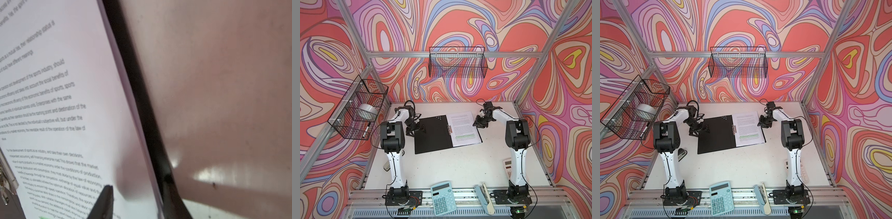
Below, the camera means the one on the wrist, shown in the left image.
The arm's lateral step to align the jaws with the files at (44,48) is 5 centimetres left.
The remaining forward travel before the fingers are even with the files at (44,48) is 4 centimetres.
